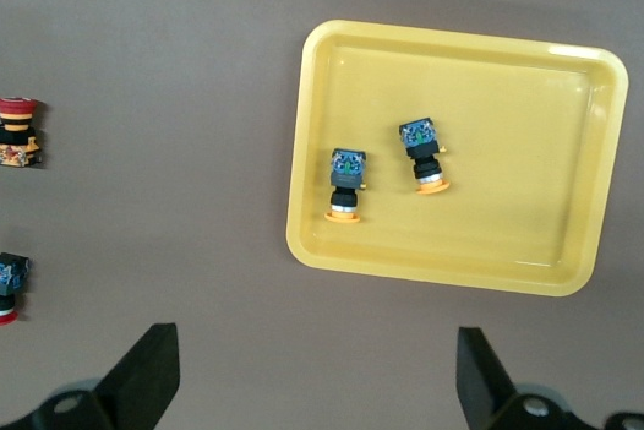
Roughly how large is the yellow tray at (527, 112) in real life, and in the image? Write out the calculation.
Physical size ≈ 33.3 cm
Opposite edges: (295, 140), (610, 176)
Apparent size = √((610 − 295)² + (176 − 140)²) = 317 px
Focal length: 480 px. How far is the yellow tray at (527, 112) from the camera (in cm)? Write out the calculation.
Depth = focal length × physical size ÷ apparent size = 480 × 33.3 ÷ 317 = 50.4 cm
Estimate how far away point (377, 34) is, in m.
0.485
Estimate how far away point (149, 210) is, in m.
0.552
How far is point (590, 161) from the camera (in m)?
0.504
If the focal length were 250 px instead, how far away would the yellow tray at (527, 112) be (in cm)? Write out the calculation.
Depth = focal length × physical size ÷ apparent size = 250 × 33.3 ÷ 317 = 26.3 cm
